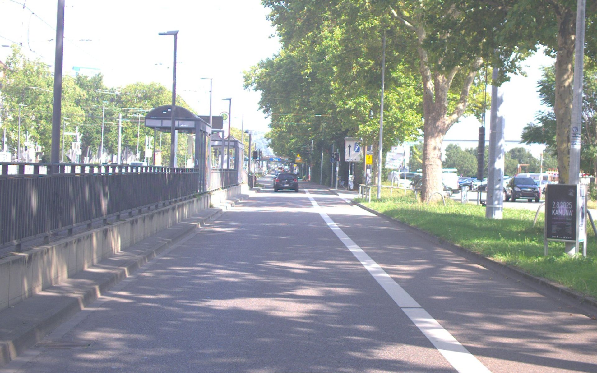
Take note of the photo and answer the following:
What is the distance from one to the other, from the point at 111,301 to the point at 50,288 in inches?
30.8

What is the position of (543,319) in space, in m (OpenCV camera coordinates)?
(2.57, 1.41, 11.05)

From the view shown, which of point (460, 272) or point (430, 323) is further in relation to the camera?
point (460, 272)

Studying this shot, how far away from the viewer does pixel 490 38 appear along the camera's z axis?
28.0 meters

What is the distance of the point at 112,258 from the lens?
1603 cm

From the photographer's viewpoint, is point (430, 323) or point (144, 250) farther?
point (144, 250)

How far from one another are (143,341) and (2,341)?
1.42m

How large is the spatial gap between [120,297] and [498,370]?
5.76 metres

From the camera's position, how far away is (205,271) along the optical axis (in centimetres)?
1558

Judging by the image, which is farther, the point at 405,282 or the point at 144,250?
the point at 144,250

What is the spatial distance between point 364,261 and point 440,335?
25.4ft

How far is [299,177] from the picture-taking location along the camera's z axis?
252 feet

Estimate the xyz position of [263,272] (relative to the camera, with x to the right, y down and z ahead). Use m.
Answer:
(-0.49, 1.31, 15.65)

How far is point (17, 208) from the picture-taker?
10.8m

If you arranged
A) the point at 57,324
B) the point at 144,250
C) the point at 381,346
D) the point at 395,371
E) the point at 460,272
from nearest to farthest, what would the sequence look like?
1. the point at 395,371
2. the point at 381,346
3. the point at 57,324
4. the point at 460,272
5. the point at 144,250

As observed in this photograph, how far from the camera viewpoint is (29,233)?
11401mm

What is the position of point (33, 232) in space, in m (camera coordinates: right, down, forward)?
(-2.86, 0.54, 11.59)

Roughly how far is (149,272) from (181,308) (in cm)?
402

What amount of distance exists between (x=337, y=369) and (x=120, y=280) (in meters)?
6.12

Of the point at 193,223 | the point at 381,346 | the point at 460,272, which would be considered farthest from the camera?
the point at 193,223

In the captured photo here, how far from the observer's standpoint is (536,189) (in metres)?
67.9

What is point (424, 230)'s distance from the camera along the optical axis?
26.6m

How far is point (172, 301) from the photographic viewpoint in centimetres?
1231
